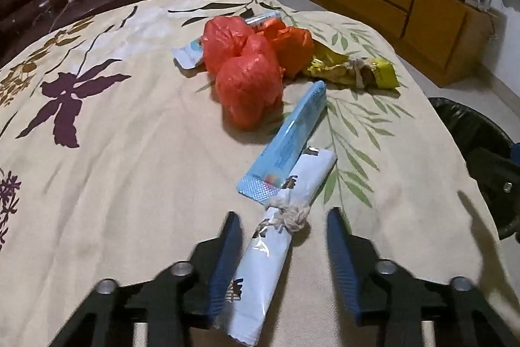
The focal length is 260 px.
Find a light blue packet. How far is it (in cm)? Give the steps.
Location: (270, 170)
Endpoints: (276, 133), (301, 151)
Apparent size = sqrt((301 - 276)**2 + (151 - 133)**2) = 31 px
Actual size ~ 1.7 cm
Depth = focal length * actual size / apparent size = 260 * 1.7 / 31 = 14.3 cm
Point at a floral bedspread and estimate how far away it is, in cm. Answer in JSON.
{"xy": [95, 160], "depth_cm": 14.2}
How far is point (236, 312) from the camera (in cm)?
8.4
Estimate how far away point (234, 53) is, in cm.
16.0
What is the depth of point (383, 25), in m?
1.41
